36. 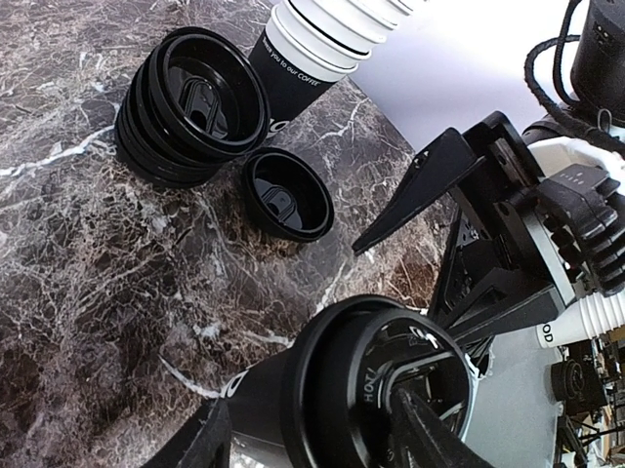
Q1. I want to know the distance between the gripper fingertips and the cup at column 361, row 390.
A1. 0.7 inches

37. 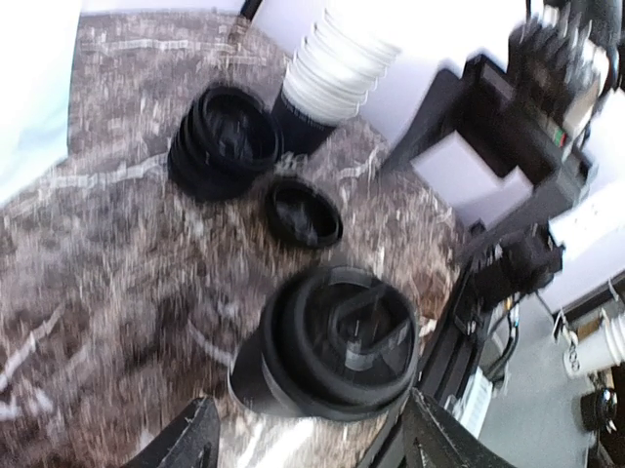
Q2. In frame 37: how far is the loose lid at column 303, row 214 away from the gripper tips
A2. 11.0 inches

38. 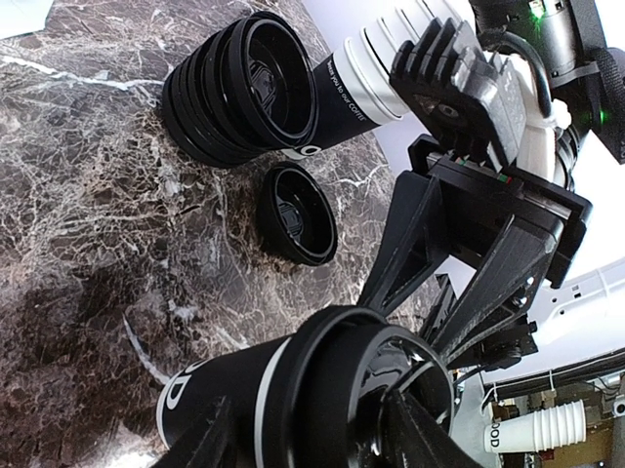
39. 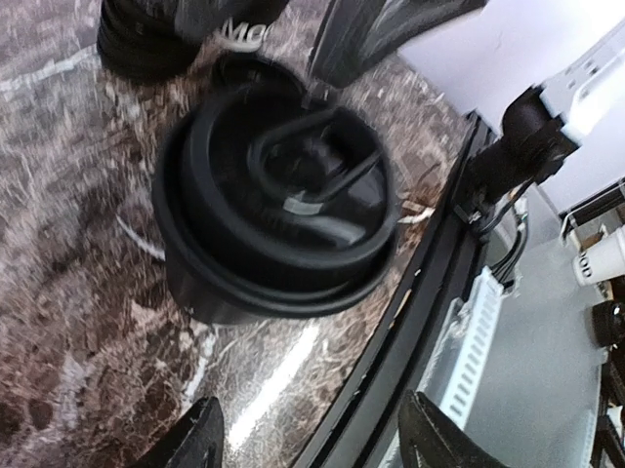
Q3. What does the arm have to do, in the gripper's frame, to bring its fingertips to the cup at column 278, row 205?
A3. left: 0.4 inches, up: 2.3 inches and forward: 0.9 inches

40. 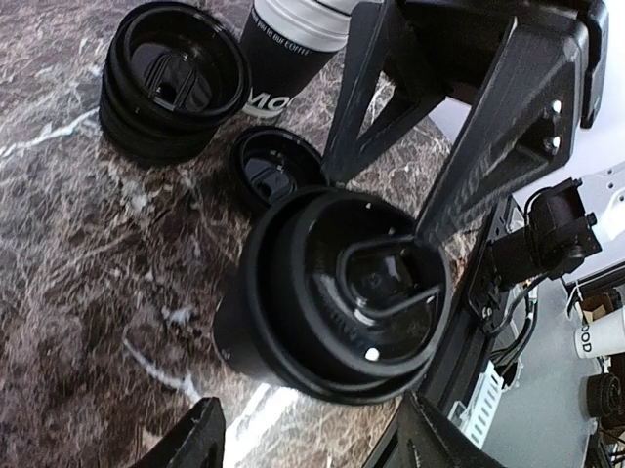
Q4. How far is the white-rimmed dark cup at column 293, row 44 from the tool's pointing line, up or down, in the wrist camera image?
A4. up: 4.9 inches

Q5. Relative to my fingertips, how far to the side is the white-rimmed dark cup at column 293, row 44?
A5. left: 0.4 inches

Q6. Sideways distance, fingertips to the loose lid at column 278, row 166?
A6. left: 1.0 inches

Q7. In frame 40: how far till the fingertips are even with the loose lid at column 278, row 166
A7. 8.2 inches

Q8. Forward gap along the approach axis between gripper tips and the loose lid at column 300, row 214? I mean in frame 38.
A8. 8.5 inches

